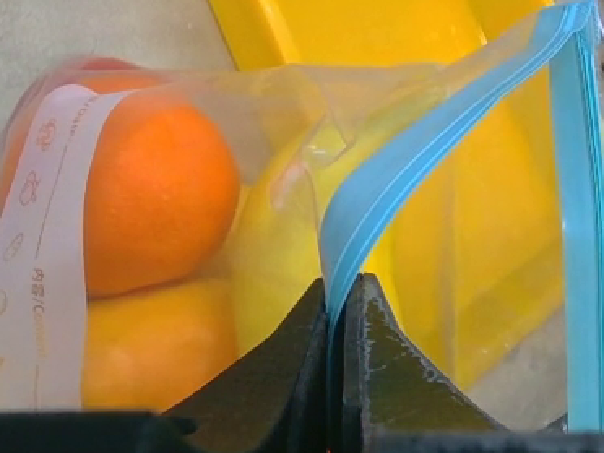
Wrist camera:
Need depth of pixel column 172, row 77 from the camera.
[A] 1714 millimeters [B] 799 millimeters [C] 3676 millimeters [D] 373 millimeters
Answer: D
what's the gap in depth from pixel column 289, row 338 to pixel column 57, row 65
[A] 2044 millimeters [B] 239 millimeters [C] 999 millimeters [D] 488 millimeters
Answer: B
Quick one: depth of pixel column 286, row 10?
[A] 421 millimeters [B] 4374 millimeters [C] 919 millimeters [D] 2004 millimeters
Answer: A
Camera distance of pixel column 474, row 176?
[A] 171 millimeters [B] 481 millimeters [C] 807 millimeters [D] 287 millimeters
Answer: B
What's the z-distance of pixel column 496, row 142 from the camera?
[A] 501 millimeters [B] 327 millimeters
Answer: A
